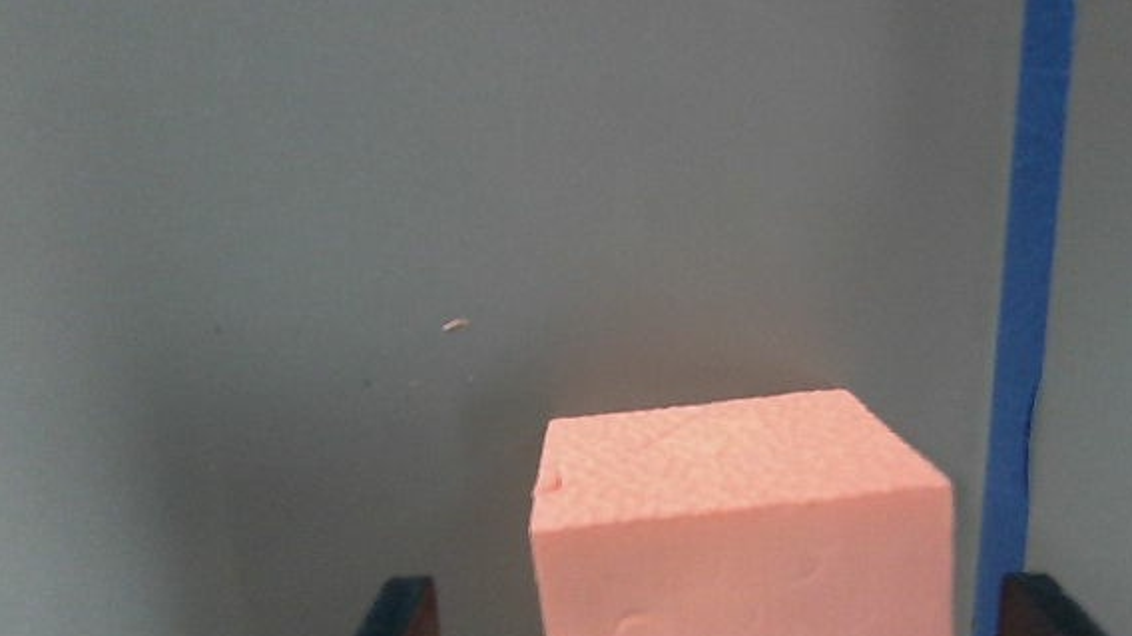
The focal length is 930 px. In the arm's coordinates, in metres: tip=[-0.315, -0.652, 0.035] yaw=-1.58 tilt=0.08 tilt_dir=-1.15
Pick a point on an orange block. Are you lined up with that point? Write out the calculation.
Orange block: pixel (744, 557)
Where the gripper would land: (715, 602)
Offset right in the image: about 0.001 m
Offset up in the image: about 0.019 m
Image right, in the arm's axes = (cos(yaw), sin(yaw)) = (cos(-1.58), sin(-1.58)) = (-0.009, -1.000)
Image up, in the arm's axes = (-sin(yaw), cos(yaw)) = (1.000, -0.009)
Move = offset right * image right + offset up * image up = 0.001 * (-0.009, -1.000) + 0.019 * (1.000, -0.009) = (0.019, -0.001) m
Goal = tip + move = (-0.315, -0.652) + (0.019, -0.001) = (-0.296, -0.653) m
Distance to move = sqrt(0.019^2 + (-0.001)^2) = 0.019 m
Lined up (within 0.02 m)? 0.019 < 0.02, so yes
